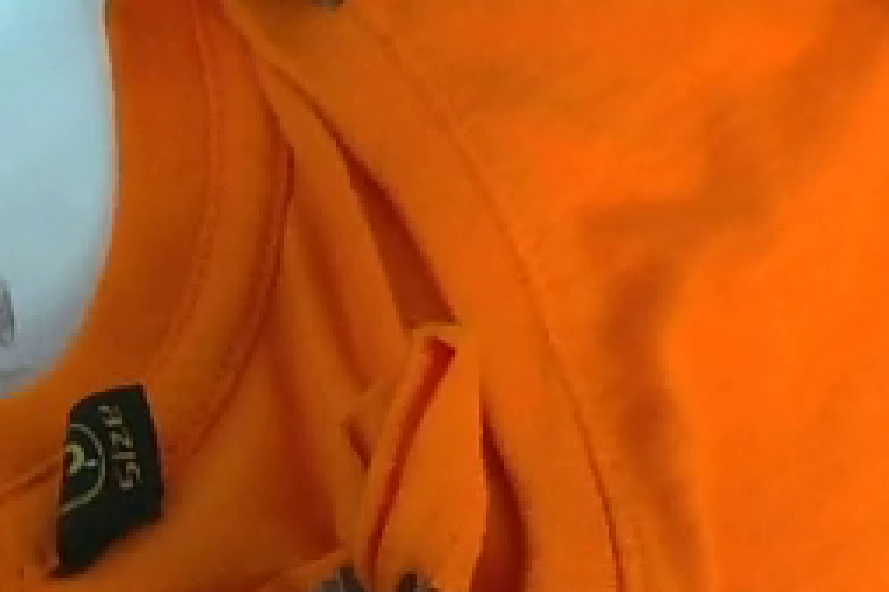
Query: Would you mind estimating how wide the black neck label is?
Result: 1.2 centimetres
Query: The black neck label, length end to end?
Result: 2.0 centimetres
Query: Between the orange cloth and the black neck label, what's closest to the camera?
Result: the black neck label
